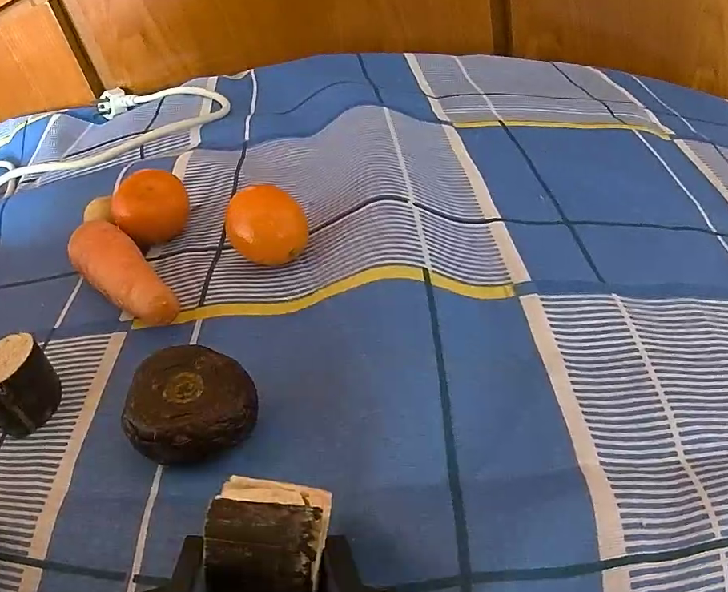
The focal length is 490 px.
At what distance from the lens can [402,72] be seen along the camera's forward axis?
1.188 feet

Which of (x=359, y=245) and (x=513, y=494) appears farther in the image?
(x=359, y=245)

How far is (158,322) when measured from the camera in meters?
0.176

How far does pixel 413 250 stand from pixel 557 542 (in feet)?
0.416

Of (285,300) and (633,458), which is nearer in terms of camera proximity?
(633,458)

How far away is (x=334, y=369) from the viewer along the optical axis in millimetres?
162

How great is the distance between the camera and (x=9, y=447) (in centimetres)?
14.8

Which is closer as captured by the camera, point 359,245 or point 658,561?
point 658,561

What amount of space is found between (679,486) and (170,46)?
48.7cm

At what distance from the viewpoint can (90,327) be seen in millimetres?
196

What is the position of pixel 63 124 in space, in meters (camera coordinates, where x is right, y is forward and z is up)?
(-0.267, 0.387, 0.181)

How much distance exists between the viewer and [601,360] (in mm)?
159

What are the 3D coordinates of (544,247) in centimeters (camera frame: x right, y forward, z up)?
(7.9, 20.5, 2.4)

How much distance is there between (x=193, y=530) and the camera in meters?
0.121

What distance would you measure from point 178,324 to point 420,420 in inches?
4.17

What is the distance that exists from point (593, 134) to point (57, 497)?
344 millimetres

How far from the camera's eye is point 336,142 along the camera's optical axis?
0.280m

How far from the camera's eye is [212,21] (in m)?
0.392

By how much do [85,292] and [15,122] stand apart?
0.349 meters

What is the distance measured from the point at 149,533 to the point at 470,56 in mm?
431

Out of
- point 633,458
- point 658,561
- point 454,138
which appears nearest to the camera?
point 658,561

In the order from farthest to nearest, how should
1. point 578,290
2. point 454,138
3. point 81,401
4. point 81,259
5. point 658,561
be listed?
1. point 454,138
2. point 81,259
3. point 578,290
4. point 81,401
5. point 658,561

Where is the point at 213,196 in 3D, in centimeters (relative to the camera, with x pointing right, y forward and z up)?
(-8.1, 26.3, 5.8)
